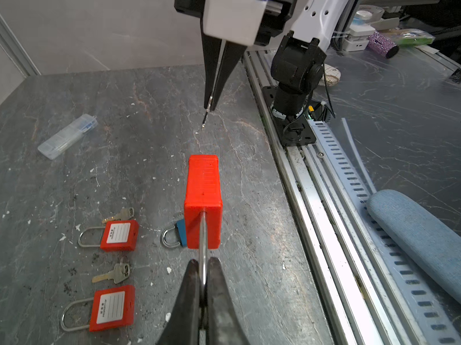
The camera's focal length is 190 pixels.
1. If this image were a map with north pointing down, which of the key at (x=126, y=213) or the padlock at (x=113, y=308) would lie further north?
The padlock
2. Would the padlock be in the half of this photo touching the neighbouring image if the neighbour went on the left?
Yes
